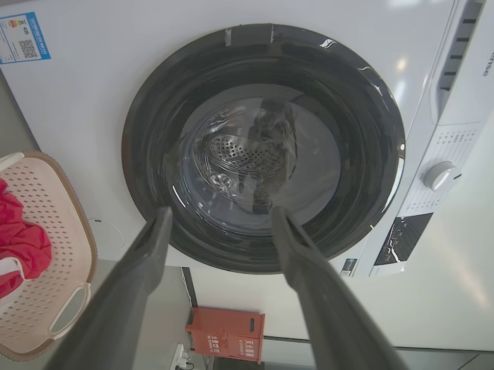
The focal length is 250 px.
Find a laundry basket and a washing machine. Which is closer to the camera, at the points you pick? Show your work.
Laundry basket: pixel (21, 337), depth ≈ 40.6 cm
Washing machine: pixel (222, 109), depth ≈ 46.1 cm
Compare the depths: 40.6 < 46.1
Closer: laundry basket
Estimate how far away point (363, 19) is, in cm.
34.9
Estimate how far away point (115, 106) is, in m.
0.461
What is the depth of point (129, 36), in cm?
39.4
